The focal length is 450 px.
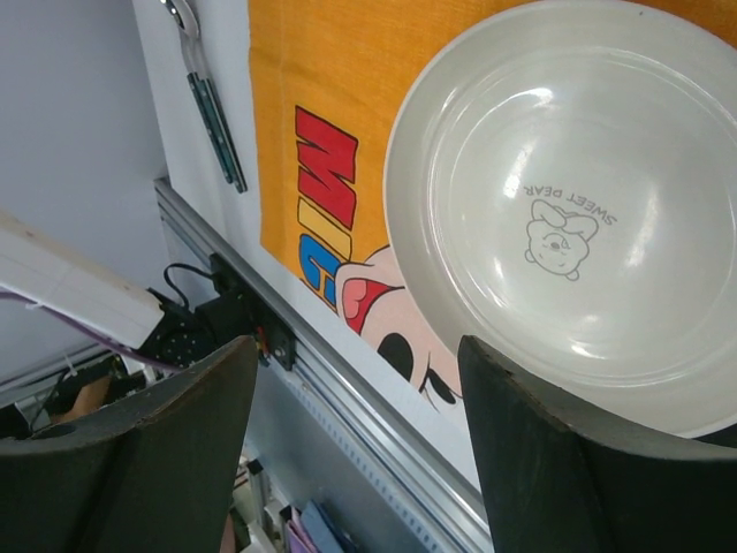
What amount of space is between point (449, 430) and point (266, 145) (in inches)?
11.50

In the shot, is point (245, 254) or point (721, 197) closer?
point (721, 197)

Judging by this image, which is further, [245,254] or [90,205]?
[90,205]

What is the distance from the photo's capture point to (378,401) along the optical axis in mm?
449

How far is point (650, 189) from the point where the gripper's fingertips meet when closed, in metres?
0.133

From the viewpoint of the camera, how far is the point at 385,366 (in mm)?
405

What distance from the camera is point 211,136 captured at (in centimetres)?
47.5

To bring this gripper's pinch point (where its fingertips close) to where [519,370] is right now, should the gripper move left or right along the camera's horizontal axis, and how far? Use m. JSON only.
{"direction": "right", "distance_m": 0.041}

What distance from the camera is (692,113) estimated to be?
153mm

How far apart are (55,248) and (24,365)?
49.2cm

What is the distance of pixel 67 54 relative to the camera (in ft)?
1.870

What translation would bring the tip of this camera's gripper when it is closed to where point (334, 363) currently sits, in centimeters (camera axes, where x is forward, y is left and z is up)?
(34.3, 3.3, -7.0)

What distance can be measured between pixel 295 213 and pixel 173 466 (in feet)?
1.135

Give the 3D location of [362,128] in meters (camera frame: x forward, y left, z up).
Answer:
(0.300, 0.004, 0.101)

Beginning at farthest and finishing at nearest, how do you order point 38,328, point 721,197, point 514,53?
point 38,328 > point 514,53 > point 721,197

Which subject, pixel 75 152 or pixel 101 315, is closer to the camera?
pixel 101 315

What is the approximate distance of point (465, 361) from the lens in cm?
13.8

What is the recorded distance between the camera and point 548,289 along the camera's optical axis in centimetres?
23.5

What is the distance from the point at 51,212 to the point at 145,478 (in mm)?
747

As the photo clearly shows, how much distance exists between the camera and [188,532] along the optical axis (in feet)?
0.292

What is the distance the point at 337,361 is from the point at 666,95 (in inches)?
15.36

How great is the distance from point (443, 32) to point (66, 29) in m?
0.562

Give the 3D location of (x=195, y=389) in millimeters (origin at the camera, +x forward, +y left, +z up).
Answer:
(95, 37, -23)

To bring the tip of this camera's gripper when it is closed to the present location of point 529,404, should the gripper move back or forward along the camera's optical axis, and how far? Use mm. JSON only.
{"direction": "back", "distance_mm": 60}

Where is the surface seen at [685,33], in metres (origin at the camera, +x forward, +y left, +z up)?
(0.136, -0.097, 0.075)

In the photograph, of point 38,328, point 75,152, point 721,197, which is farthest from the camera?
point 38,328

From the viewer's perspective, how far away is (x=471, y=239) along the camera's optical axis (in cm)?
25.9
